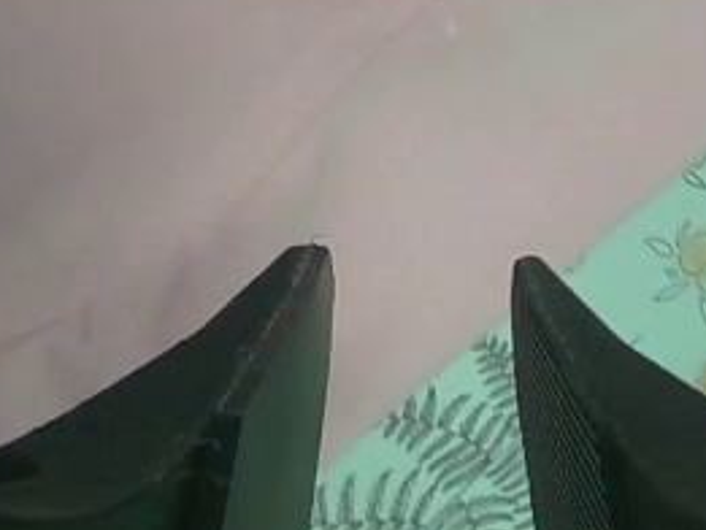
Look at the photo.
(1) Measured from the camera, is point (179, 369) farther than point (507, 447)?
Solution: nope
(2) How far off is point (685, 68) from whoever took this picture?
Solution: Around 10.5 inches.
(3) closer to camera: point (117, 439) or point (423, 258)?
Solution: Pretty sure it's point (117, 439).
(4) Of point (185, 114) and point (269, 507), which sits deeper in the scene?
Solution: The more distant is point (185, 114).
(5) distance from point (507, 447) to point (685, 68)?
Solution: About 4.4 inches apart.
